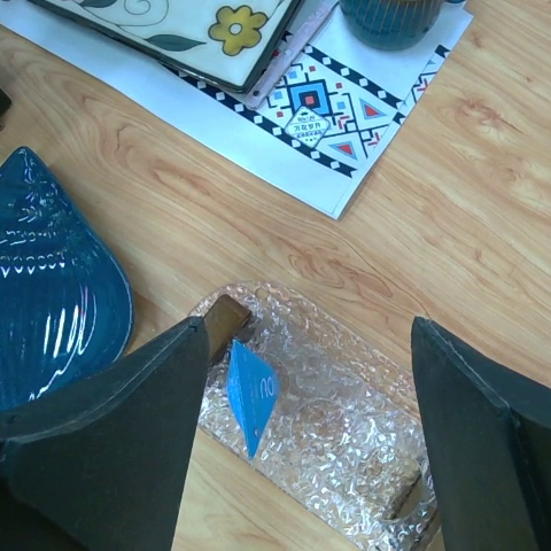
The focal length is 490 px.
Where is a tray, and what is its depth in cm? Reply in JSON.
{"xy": [350, 441], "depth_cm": 34.5}
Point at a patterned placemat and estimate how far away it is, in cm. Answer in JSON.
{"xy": [335, 96], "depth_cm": 40.5}
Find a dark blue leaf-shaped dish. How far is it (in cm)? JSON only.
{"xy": [2, 303], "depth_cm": 33.0}
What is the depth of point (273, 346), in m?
0.355
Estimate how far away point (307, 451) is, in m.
0.342
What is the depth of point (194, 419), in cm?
13.4
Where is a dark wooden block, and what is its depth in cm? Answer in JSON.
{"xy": [224, 316], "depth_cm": 27.7}
